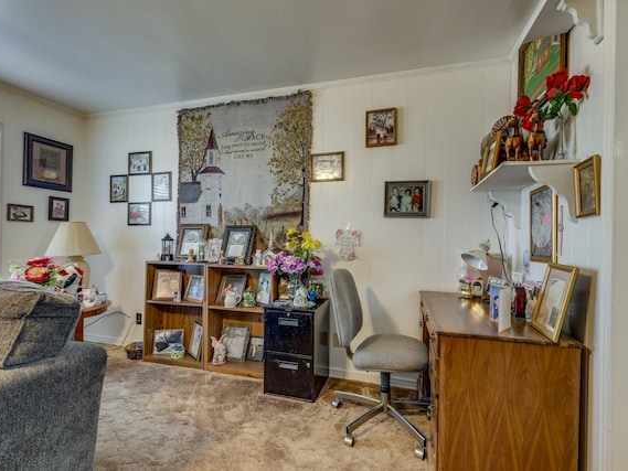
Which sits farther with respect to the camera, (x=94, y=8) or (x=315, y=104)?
(x=315, y=104)

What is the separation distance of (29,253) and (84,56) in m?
1.95

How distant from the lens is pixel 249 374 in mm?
2596

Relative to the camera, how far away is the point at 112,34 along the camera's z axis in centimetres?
203

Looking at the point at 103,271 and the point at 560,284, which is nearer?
the point at 560,284

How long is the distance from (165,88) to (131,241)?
160cm

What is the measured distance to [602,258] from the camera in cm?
123

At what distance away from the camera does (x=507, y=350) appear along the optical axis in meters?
1.34

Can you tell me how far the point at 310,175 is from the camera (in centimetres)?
276

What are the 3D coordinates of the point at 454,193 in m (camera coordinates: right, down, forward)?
(1.09, -0.33, 2.47)

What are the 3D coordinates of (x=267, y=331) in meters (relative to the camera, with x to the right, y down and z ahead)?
(-0.36, 0.73, 2.35)

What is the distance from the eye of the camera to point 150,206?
3220mm

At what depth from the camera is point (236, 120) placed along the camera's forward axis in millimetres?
2950

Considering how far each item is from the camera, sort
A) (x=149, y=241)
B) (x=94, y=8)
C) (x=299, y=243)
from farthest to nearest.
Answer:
(x=149, y=241) → (x=299, y=243) → (x=94, y=8)

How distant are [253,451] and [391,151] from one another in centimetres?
231

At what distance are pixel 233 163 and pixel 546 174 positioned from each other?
2.41m

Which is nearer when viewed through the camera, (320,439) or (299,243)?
(320,439)

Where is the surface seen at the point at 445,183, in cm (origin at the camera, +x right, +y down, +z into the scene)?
(103, -41, 249)

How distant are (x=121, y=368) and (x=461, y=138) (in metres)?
3.46

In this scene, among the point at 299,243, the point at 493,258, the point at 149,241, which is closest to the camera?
the point at 493,258

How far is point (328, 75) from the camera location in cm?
260

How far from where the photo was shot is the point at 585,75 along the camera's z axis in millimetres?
1386

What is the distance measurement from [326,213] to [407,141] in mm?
887
